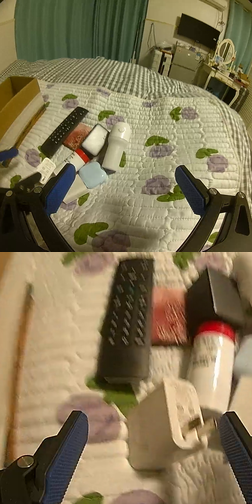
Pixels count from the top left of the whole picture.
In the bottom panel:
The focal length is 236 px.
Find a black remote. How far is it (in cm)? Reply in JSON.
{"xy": [128, 323], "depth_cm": 20.1}
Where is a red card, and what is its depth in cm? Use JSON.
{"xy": [170, 316], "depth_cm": 22.9}
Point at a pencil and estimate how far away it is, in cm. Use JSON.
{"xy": [21, 357], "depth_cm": 19.5}
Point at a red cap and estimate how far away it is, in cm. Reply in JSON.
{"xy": [217, 329], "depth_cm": 18.7}
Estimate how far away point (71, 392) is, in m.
0.177
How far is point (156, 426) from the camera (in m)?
0.140
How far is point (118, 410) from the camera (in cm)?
17.4
